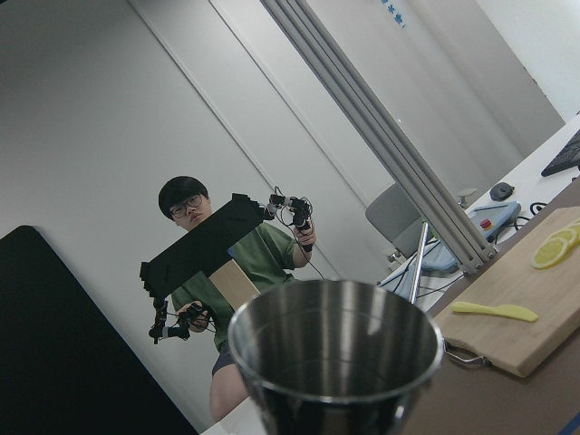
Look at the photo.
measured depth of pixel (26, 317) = 90.1 inches
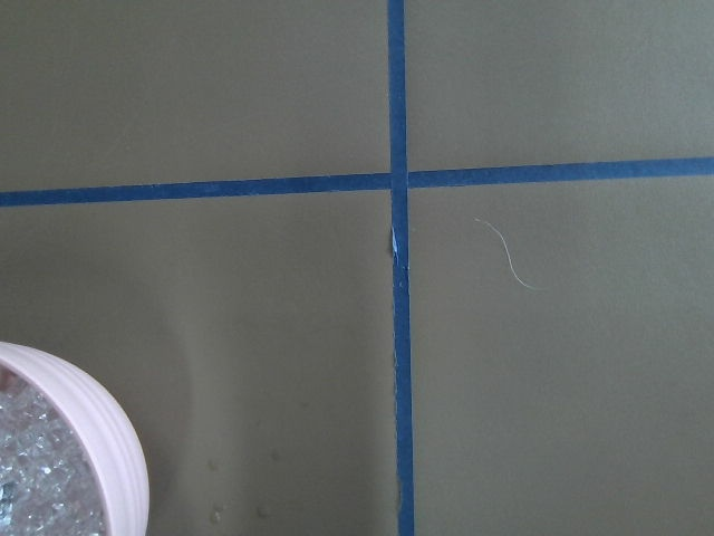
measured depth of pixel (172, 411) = 13.4 inches
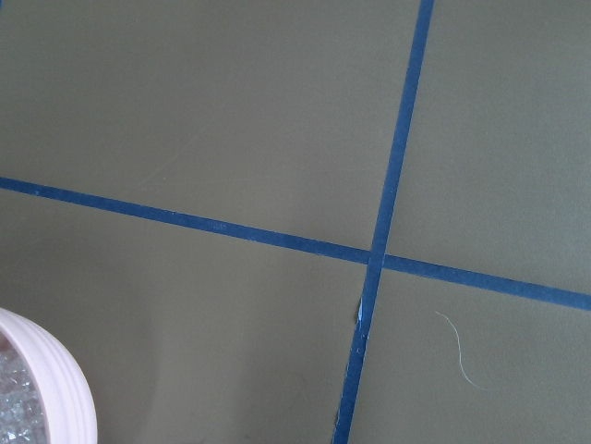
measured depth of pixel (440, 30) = 13.0 inches
